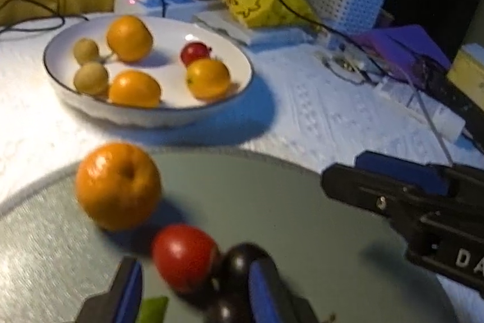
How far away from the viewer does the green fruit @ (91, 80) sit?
Its depth is about 9.3 inches.
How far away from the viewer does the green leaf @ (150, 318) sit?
Its depth is about 5.8 inches.
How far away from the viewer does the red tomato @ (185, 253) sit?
Its depth is about 5.7 inches.
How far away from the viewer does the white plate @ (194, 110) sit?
Its depth is about 8.8 inches.
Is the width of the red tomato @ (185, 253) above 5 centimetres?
No.
